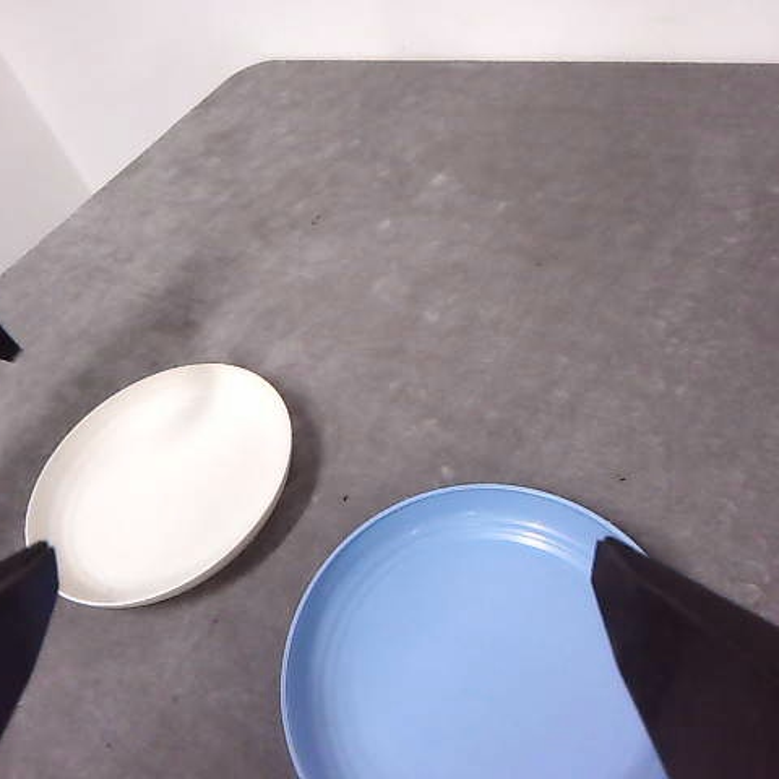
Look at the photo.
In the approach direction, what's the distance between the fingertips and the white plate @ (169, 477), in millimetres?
363 millimetres ahead.
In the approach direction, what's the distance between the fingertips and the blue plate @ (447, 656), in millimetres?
198 millimetres ahead.
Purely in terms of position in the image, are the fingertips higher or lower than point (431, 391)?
The fingertips are lower in the image.
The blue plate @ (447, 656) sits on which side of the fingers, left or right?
right
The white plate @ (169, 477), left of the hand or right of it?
That's left.
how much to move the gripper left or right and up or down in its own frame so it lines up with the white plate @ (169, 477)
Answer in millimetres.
Move the gripper 112 millimetres left and 179 millimetres down.
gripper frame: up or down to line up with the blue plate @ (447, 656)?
In gripper coordinates, pointing straight at the blue plate @ (447, 656) requires the gripper to move down.
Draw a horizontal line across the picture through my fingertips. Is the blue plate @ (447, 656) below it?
Yes.
